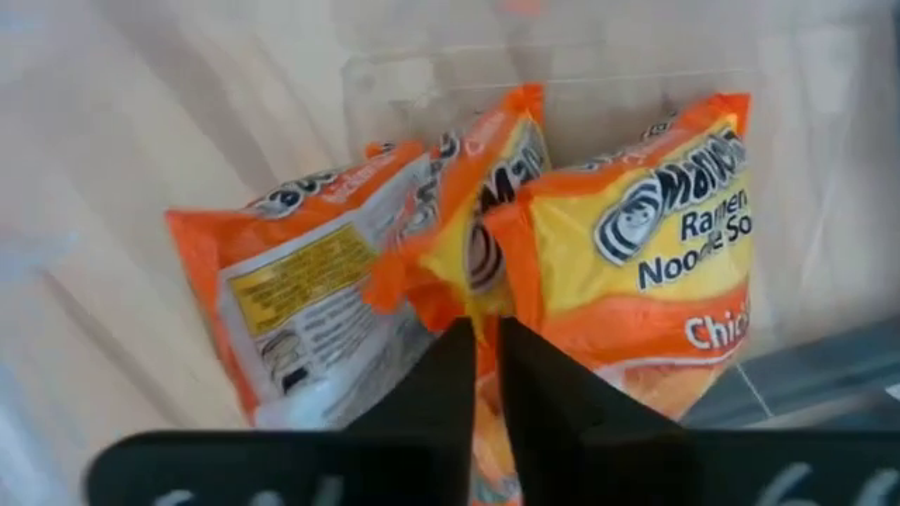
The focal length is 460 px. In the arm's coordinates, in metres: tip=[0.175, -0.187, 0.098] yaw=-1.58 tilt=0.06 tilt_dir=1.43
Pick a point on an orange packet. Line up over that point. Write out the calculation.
Orange packet: pixel (478, 304)
Spot straight below the gripper: (483, 216)
Offset right in the picture ≈ -0.003 m
Offset up in the picture ≈ 0.005 m (measured in the arm's xy plane; from this camera angle, the point appears below the landing spot)
Picture right, in the arm's axes = (cos(yaw), sin(yaw)) = (cos(-1.58), sin(-1.58)) = (-0.009, -1.000)
Picture up, in the arm's axes = (-sin(yaw), cos(yaw)) = (1.000, -0.009)
Move = offset right * picture right + offset up * picture up = -0.003 * (-0.009, -1.000) + 0.005 * (1.000, -0.009) = (0.005, 0.003) m
Goal = tip + move = (0.175, -0.187) + (0.005, 0.003) = (0.180, -0.184) m
Length of the move = sqrt(0.005^2 + 0.003^2) = 0.006 m
Lined up to begin with (within 0.02 m)? 0.006 < 0.02, so yes
